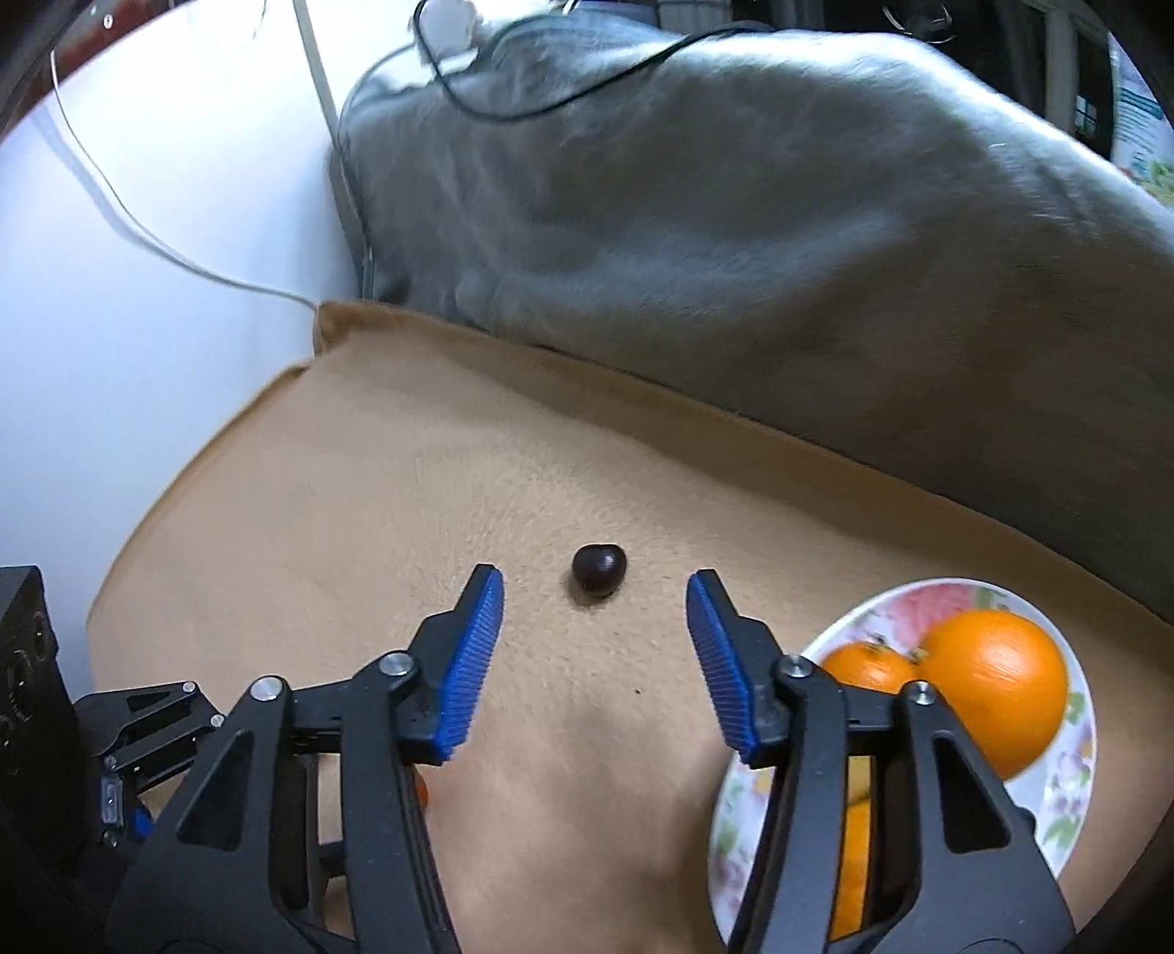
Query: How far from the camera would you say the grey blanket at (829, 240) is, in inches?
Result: Around 5.0 in.
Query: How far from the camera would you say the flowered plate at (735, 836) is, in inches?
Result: Around 3.9 in.
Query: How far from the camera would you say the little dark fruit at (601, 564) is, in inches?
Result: Around 7.2 in.
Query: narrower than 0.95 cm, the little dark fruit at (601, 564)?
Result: No.
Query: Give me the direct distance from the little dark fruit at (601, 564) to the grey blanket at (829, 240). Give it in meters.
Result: Around 0.153 m.
